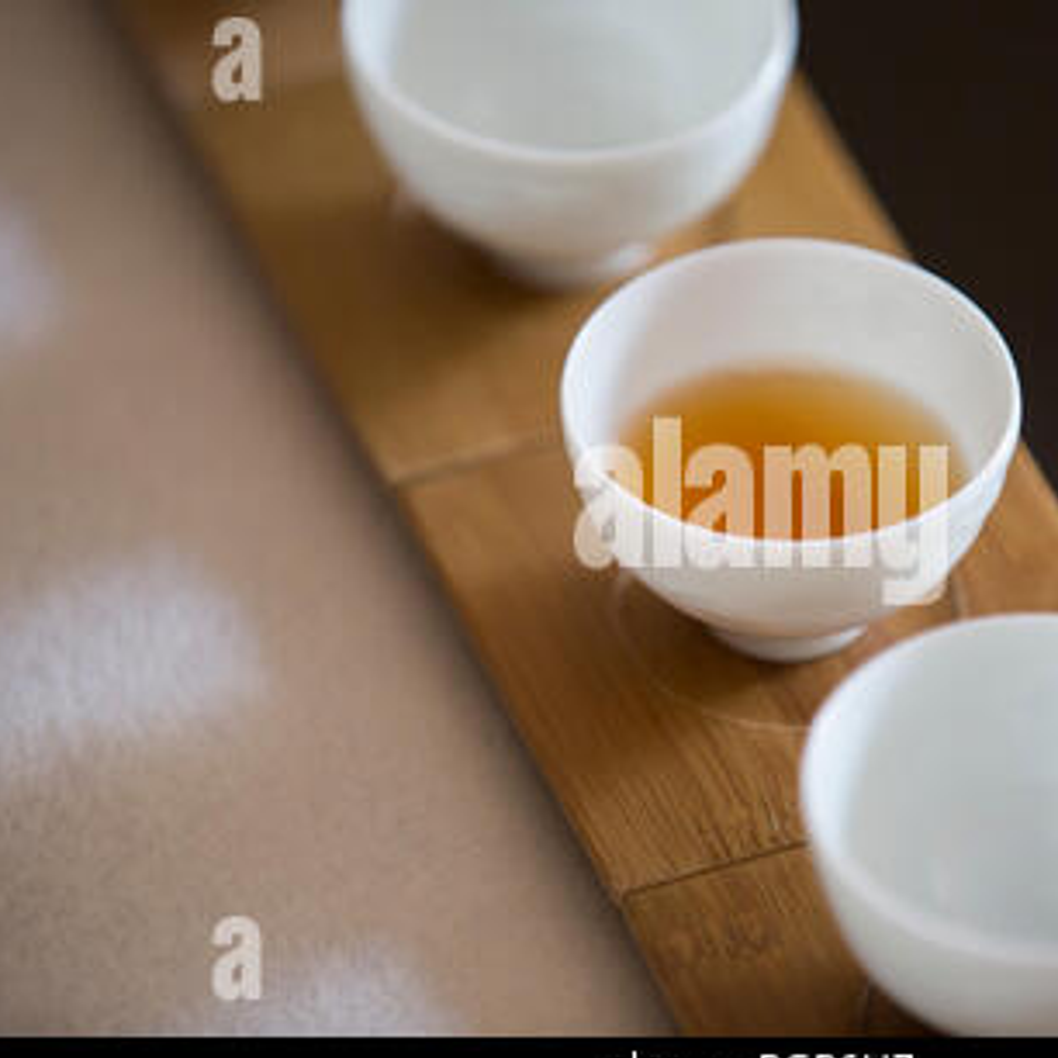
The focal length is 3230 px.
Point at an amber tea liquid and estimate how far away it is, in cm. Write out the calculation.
Location: (796, 427)
Edges: (624, 430), (962, 468)
Apparent size = √((962 − 624)² + (468 − 430)²) = 340 px
True size ≈ 5.1 cm
Distance from the camera = focal length × true size ÷ apparent size = 3230 × 5.1 ÷ 340 = 48.5 cm
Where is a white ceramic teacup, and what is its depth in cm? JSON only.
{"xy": [1045, 824], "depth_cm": 44.4}
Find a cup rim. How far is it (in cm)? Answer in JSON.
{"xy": [1035, 945], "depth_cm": 40.1}
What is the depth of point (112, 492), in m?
0.510
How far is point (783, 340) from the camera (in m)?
0.487
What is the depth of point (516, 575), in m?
0.485
